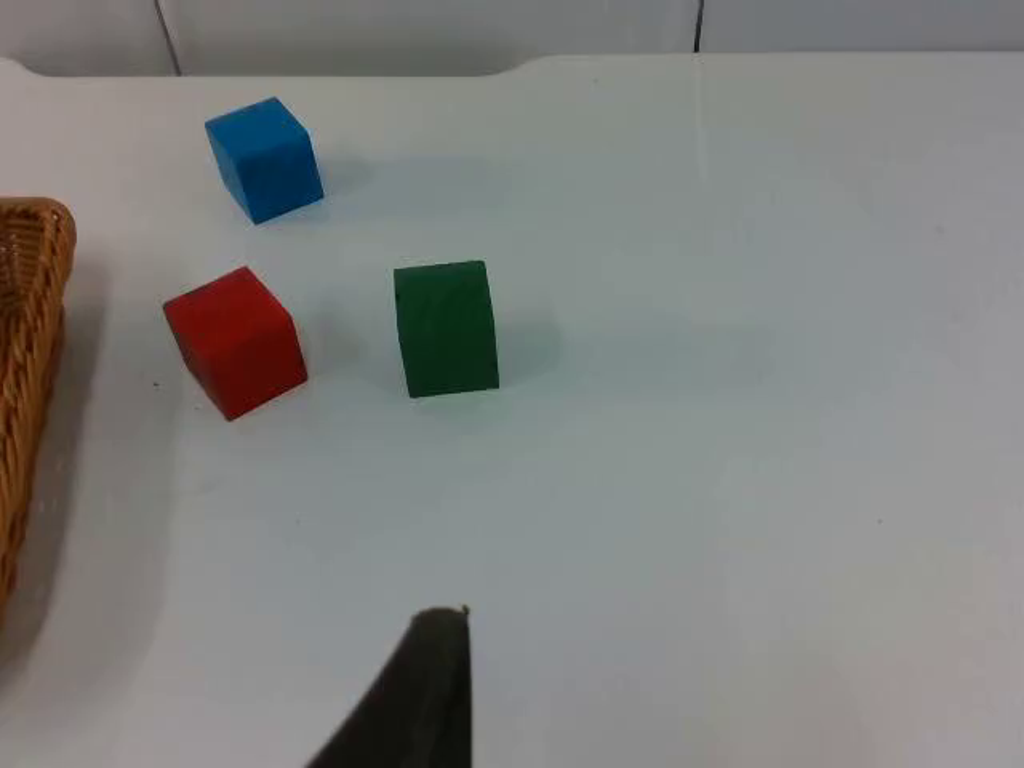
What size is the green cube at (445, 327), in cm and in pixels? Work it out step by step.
Real size ≈ 6.9 cm
Edge pixels: (438, 264), (454, 392)
Size in pixels = √((454 − 438)² + (392 − 264)²) = 129 px
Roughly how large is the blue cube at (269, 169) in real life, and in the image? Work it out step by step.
Real size ≈ 6.7 cm
Edge pixels: (247, 107), (285, 211)
Size in pixels = √((285 − 247)² + (211 − 107)²) = 111 px
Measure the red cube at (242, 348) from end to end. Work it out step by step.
Real size ≈ 6.7 cm
Edge pixels: (210, 284), (268, 400)
Size in pixels = √((268 − 210)² + (400 − 284)²) = 130 px
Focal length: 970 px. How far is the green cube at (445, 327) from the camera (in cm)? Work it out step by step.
Depth = focal length × real size / size in pixels = 970 × 6.9 / 129 = 51.9 cm
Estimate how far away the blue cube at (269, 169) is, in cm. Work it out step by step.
Depth = focal length × real size / size in pixels = 970 × 6.7 / 111 = 58.5 cm
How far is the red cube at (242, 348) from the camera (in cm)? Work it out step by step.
Depth = focal length × real size / size in pixels = 970 × 6.7 / 130 = 50.0 cm
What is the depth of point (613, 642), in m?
0.429
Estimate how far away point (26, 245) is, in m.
0.549
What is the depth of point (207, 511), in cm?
48.2
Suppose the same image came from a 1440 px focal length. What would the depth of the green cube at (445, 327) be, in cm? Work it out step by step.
Depth = focal length × real size / size in pixels = 1440 × 6.9 / 129 = 77.0 cm
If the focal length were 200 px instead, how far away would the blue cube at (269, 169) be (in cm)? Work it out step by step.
Depth = focal length × real size / size in pixels = 200 × 6.7 / 111 = 12.1 cm
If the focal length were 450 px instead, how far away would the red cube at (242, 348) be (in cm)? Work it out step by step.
Depth = focal length × real size / size in pixels = 450 × 6.7 / 130 = 23.2 cm
